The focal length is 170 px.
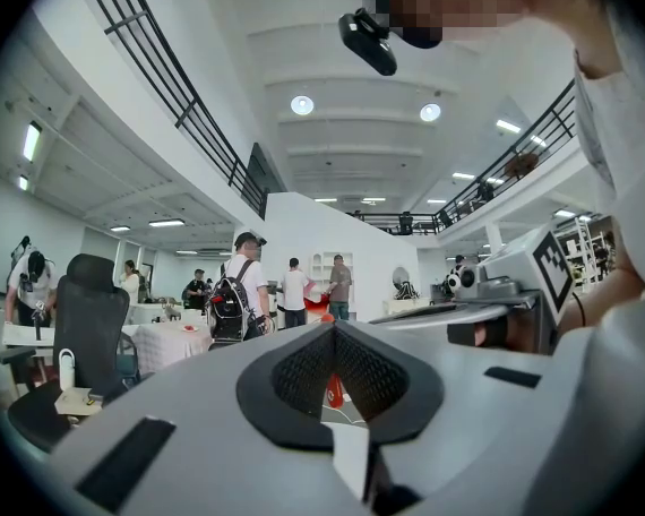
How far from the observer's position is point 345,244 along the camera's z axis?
4.01 meters

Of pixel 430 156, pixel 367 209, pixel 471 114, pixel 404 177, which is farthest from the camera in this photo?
pixel 367 209

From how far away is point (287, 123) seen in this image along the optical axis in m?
4.25

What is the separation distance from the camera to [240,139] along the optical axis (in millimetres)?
3107

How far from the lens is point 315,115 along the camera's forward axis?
13.174 feet

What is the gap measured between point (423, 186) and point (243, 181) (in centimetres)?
697.2

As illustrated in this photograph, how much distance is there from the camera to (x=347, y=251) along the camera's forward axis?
3.98m

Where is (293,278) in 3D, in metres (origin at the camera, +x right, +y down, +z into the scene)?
(-0.497, 0.363, 2.927)

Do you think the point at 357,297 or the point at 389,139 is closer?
the point at 357,297

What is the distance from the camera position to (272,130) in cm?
403.6

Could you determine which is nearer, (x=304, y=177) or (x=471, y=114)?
(x=471, y=114)

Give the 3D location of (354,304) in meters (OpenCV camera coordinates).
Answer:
(0.709, 1.056, 3.725)

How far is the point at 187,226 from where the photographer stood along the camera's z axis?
3729 mm

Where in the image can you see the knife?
[332, 392]

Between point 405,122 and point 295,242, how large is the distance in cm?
498.1

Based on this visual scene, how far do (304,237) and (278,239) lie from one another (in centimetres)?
64.1

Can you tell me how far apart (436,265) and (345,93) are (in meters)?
6.65

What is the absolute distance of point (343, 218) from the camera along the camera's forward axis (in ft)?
13.60
